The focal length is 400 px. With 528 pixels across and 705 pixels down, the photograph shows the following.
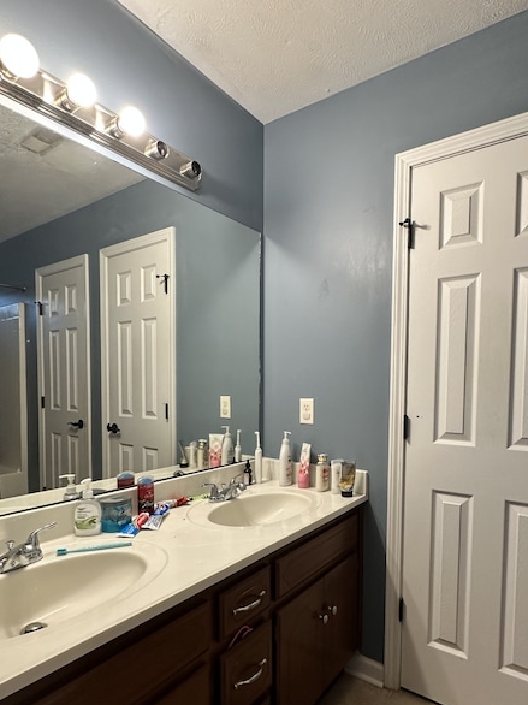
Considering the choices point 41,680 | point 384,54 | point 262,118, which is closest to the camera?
point 41,680

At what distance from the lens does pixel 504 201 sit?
1.42 meters

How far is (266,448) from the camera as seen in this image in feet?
6.43

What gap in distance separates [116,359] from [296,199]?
3.64ft

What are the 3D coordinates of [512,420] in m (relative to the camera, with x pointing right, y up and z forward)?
(0.89, -0.25, 1.34)

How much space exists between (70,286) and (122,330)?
0.71 ft

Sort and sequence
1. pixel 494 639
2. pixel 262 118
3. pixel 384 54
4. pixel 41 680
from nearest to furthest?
pixel 41 680 < pixel 494 639 < pixel 384 54 < pixel 262 118

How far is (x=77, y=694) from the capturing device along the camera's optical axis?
0.68 metres

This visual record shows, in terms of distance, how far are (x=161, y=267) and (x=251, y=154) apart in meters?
0.78

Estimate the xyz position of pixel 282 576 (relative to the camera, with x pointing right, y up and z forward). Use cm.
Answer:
(6, -71, 117)

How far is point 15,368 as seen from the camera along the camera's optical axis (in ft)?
4.02

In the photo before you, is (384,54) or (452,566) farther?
(384,54)

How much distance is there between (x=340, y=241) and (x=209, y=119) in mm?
740

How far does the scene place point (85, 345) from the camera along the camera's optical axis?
141 centimetres

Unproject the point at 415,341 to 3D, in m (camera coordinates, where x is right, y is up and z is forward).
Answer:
(0.60, 0.03, 1.56)

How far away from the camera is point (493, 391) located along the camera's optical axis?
4.52 ft

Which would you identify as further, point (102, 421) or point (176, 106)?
point (176, 106)

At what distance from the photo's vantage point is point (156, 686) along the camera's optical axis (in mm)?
802

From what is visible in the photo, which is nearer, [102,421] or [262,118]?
[102,421]

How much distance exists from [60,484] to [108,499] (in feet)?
0.51

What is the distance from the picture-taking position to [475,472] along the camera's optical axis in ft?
4.56

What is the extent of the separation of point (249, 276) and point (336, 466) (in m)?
1.00

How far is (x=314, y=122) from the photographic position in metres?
1.94
